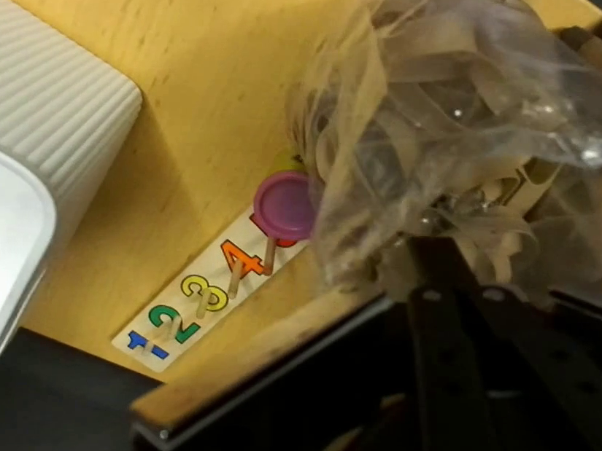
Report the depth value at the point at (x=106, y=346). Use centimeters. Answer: 49.9
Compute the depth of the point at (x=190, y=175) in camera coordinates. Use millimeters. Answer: 408
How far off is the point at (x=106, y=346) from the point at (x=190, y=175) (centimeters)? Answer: 19.5
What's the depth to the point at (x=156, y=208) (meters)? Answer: 0.425
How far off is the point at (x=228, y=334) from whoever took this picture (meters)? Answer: 0.475
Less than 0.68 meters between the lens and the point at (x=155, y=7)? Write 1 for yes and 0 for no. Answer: 1
